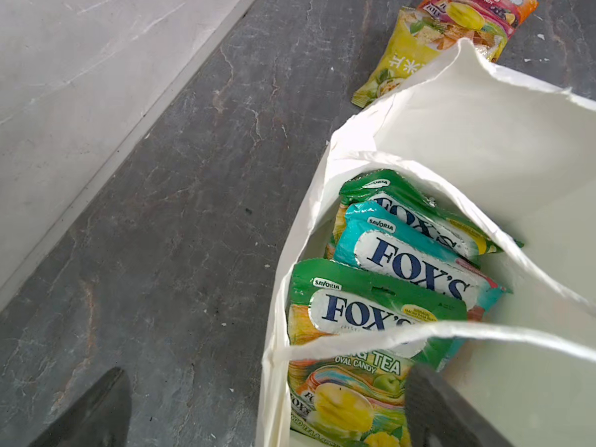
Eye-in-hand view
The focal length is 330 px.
Along the gripper's pointing direction, the teal packet at (378,245) lies ahead of the fingertips by 0.166 meters.
The green packet at (345,390) is located 0.224 meters from the end effector's fingertips.
The side of the gripper that the teal packet at (378,245) is on is the right.
